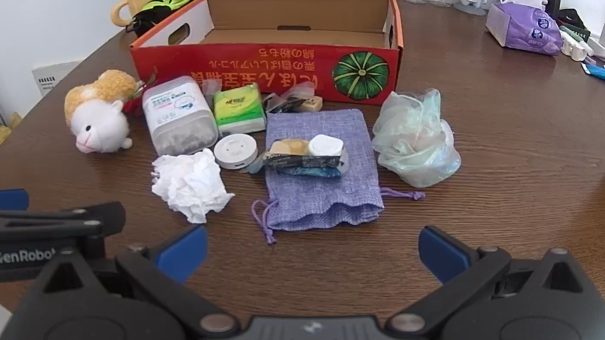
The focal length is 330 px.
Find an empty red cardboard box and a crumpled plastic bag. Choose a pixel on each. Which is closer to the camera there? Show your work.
Empty red cardboard box: pixel (269, 63), depth ≈ 32.6 cm
Crumpled plastic bag: pixel (418, 139), depth ≈ 24.5 cm
Compare the depths: 24.5 < 32.6
Closer to the camera: crumpled plastic bag
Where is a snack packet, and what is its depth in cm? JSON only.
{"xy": [300, 157], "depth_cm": 25.8}
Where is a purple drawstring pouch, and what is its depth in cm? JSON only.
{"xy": [321, 201], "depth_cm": 24.1}
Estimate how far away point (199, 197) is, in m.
0.232
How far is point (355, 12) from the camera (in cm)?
49.0
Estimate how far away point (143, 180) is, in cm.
27.5
